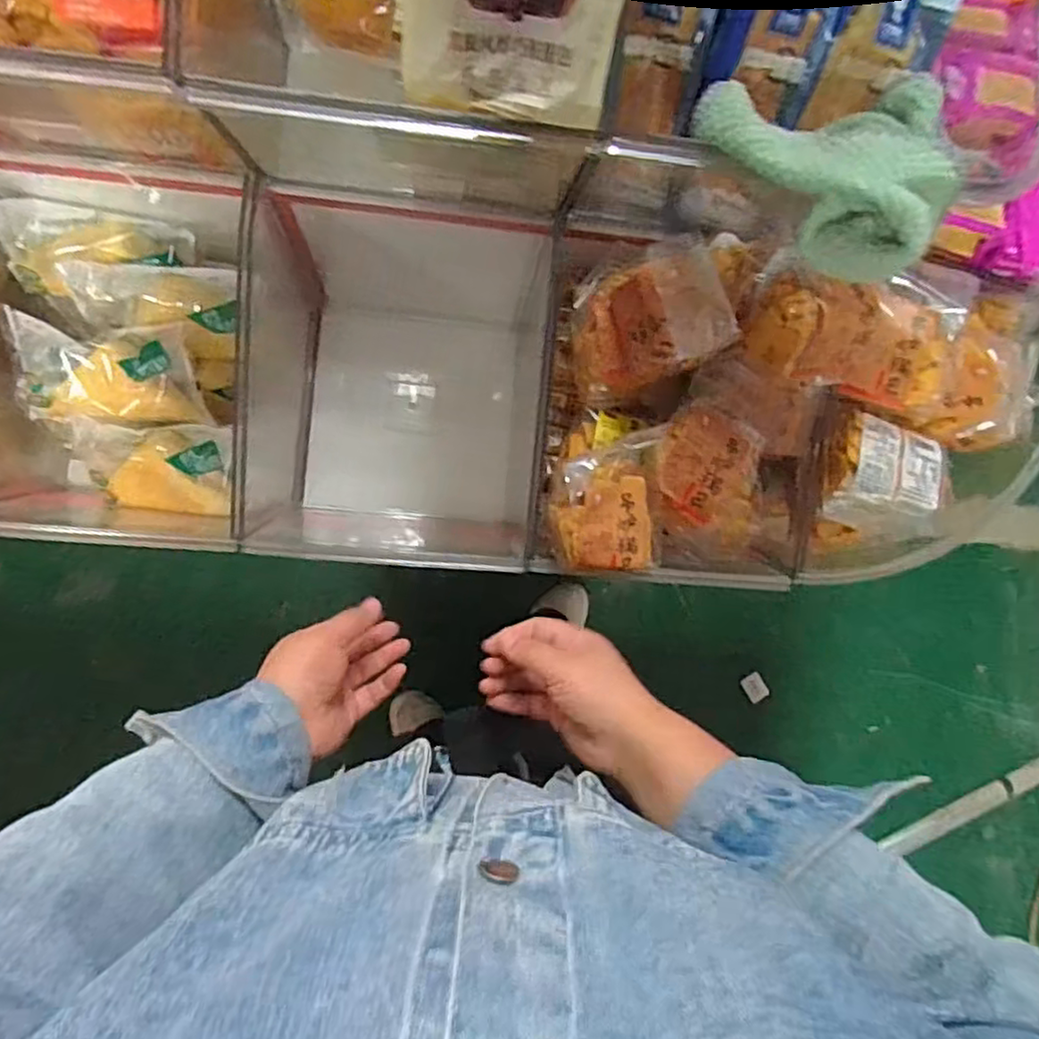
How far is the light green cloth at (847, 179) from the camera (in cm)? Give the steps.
Edge pixels: (691, 137), (947, 138)
True span ≈ 14.9 cm
Apparent span = √((947 − 691)² + (138 − 137)²) = 256 px
Focal length ≈ 690 px
Distance = focal length × true span / apparent span = 690 × 14.9 / 256 = 40.2 cm
